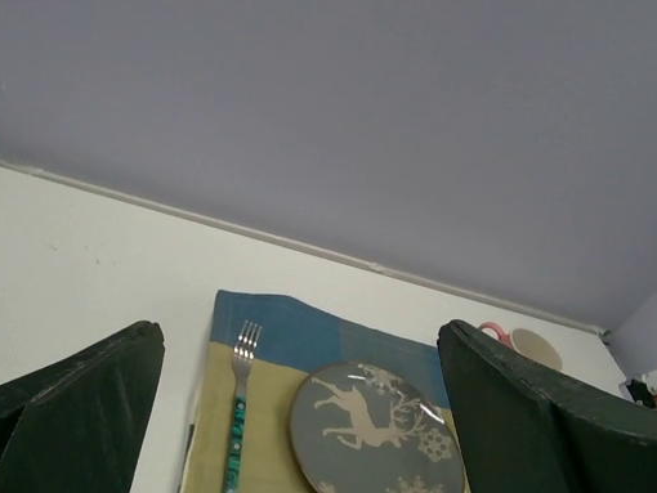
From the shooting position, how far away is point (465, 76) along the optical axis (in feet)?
2.241

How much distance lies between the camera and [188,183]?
29.32 inches

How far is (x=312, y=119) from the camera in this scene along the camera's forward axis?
2.300 feet

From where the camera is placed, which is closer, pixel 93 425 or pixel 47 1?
pixel 93 425

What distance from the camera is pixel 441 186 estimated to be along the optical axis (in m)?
0.785

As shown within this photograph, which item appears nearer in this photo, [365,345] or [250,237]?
[365,345]

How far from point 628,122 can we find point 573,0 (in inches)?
8.34

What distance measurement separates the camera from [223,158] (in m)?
0.727

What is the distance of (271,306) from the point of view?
25.72 inches

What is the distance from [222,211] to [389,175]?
26.1 centimetres

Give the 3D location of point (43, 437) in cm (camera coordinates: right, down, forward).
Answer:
(-5.0, 3.3, 8.5)

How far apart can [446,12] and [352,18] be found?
0.116 metres

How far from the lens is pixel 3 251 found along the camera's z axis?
0.555m

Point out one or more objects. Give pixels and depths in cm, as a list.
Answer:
- fork [237,434]: 48.5 cm

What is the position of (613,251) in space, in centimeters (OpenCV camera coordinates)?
(50.7, 1.0, 89.9)

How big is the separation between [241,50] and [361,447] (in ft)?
1.626

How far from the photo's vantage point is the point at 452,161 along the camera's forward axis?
759 mm

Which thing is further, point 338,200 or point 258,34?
point 338,200
